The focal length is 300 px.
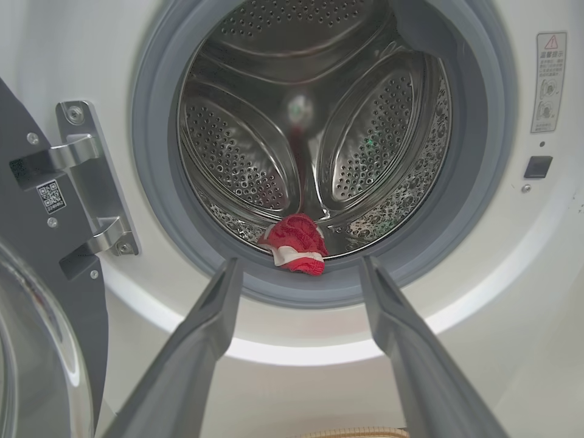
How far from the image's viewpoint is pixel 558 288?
310 mm

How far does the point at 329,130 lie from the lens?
560 millimetres

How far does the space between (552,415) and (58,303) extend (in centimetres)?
72.4

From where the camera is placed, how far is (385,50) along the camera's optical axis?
460mm

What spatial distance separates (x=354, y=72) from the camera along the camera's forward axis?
0.489 metres

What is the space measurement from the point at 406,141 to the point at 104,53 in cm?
48.8

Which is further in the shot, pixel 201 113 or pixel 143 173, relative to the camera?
pixel 201 113

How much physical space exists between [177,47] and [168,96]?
0.112 feet

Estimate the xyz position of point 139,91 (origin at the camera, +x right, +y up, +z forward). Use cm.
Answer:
(-11.0, 9.1, 21.1)

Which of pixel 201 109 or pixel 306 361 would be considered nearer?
pixel 306 361

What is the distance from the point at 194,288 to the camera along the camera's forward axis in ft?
1.006

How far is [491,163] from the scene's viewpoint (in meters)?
0.249

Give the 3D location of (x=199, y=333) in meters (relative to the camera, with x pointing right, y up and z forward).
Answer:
(-0.024, -0.030, 0.077)

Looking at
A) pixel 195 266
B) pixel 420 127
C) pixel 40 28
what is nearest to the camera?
pixel 40 28

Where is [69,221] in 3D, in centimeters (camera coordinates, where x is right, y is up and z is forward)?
(-15.4, -0.2, 20.4)

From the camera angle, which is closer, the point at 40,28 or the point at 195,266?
the point at 40,28

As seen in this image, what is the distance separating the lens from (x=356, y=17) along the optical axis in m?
0.431

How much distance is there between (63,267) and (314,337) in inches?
10.14

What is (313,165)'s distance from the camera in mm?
605

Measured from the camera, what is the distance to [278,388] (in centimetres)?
36.6

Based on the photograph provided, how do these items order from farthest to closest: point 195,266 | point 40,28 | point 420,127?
point 420,127 > point 195,266 > point 40,28

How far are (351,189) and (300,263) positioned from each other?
12.00 inches

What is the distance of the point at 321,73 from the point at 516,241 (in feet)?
1.257
